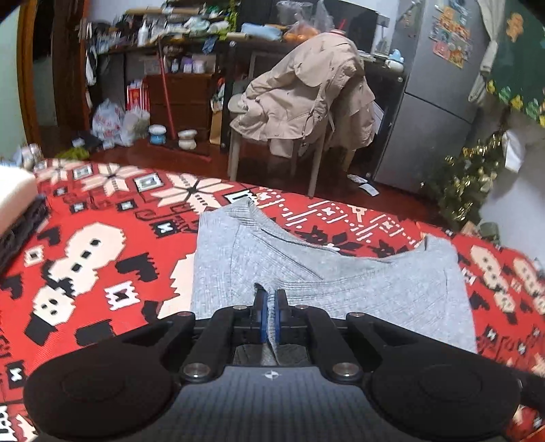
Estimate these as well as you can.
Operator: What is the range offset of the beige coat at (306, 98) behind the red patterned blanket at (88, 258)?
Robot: roughly 58.8 cm
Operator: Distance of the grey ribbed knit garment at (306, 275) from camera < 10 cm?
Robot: no
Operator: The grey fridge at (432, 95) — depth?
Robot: roughly 101.9 cm
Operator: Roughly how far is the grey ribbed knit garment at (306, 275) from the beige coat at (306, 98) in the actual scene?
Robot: roughly 78.2 cm
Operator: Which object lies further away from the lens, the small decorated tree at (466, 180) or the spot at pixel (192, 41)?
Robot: the spot at pixel (192, 41)
